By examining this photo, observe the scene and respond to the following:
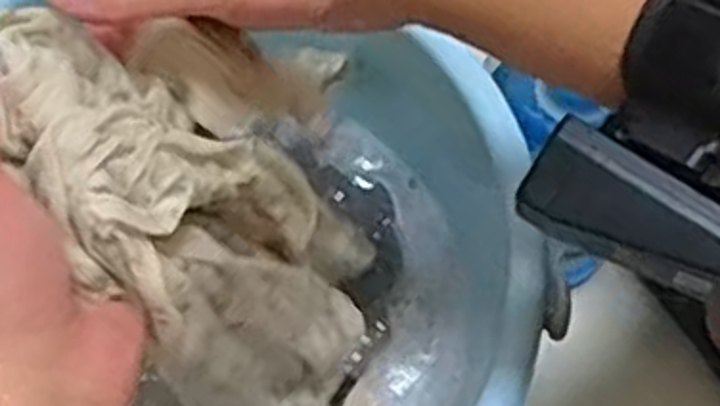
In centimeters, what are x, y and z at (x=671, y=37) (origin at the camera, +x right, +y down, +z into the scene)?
(8.8, -4.7, 32.0)

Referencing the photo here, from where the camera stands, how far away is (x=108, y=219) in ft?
1.02

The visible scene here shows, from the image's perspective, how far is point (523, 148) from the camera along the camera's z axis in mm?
508

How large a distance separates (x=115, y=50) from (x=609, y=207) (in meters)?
0.17

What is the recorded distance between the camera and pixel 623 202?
332 mm

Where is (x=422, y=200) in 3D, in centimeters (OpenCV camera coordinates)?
(3.5, -0.2, 63.2)

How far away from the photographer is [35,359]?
0.29 metres

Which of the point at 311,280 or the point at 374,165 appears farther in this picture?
the point at 374,165

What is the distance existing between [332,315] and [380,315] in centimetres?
13.9

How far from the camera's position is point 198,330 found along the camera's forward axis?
358mm

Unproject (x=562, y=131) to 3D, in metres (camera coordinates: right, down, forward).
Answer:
(0.061, -0.022, 0.340)

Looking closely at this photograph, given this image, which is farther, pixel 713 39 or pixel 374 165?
pixel 374 165

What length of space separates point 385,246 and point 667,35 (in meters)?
0.33

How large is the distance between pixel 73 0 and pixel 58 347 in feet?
0.35

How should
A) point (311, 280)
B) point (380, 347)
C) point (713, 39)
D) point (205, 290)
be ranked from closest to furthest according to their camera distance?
point (713, 39) → point (205, 290) → point (311, 280) → point (380, 347)

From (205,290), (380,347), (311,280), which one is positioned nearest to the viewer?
(205,290)

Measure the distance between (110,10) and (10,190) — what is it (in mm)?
68

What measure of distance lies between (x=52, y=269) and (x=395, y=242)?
1.122 feet

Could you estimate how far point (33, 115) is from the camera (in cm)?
31.1

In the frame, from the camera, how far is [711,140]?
1.065 feet

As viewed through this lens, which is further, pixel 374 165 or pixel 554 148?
pixel 374 165

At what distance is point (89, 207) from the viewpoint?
0.31 m

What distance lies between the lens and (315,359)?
1.551ft
